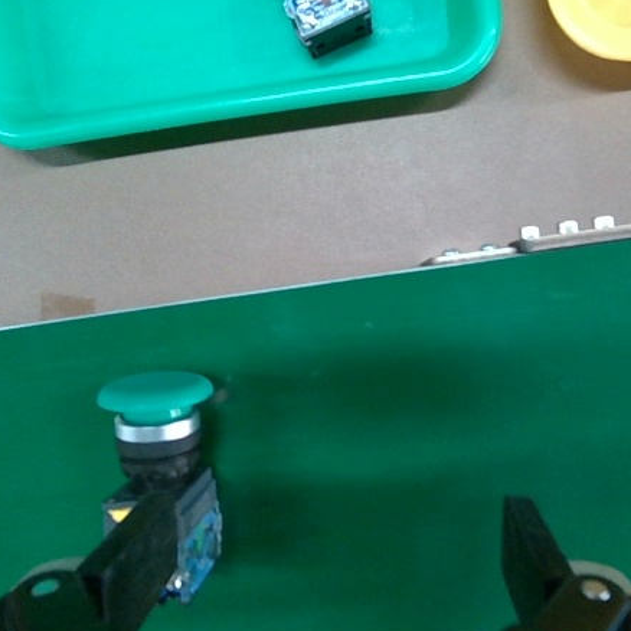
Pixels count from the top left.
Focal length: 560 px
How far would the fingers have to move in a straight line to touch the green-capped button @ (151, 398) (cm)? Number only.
8.7
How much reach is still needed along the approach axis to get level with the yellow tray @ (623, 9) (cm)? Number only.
12.2
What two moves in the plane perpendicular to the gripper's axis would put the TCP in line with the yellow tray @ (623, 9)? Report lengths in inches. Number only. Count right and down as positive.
+5.0, -7.5
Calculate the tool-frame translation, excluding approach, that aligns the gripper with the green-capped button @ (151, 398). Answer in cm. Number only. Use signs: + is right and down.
-7.2, -2.2
